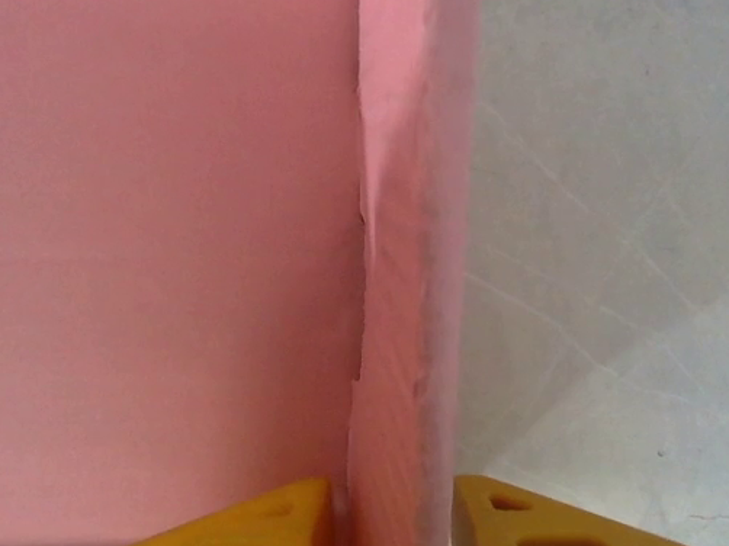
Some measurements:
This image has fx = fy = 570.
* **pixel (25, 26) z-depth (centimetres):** 8.1
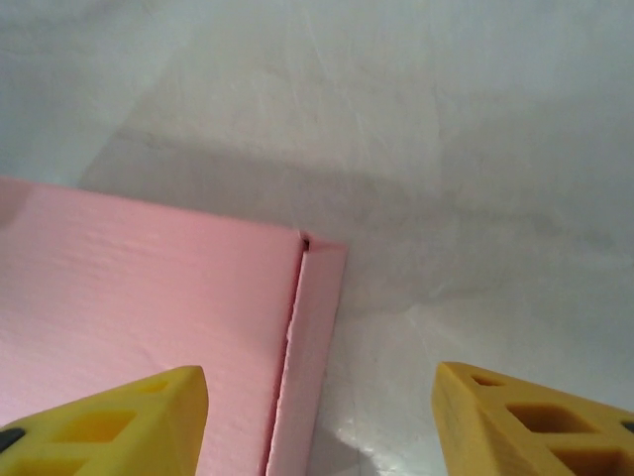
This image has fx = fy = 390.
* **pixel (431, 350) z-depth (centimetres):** 14.3
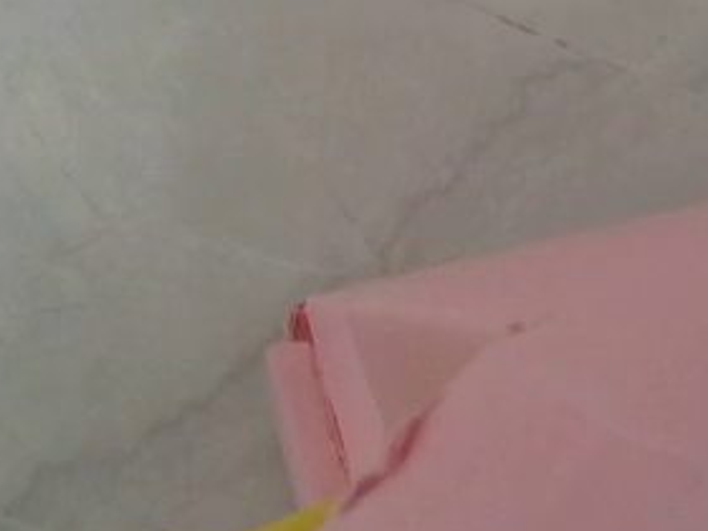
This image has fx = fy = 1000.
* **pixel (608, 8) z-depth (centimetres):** 22.7
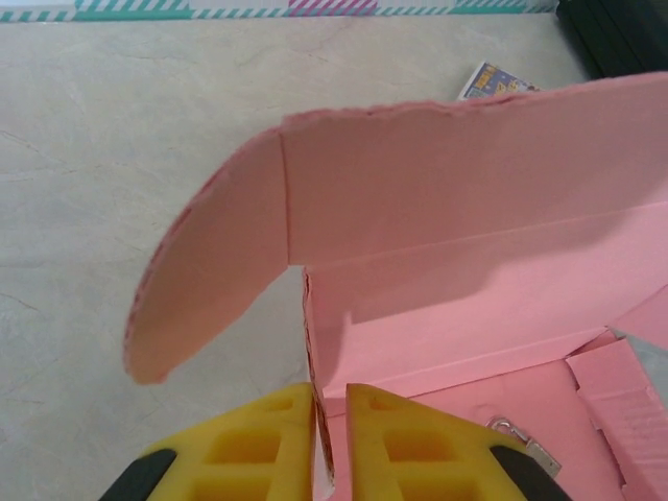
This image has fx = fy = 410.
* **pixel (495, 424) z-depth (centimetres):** 21.4
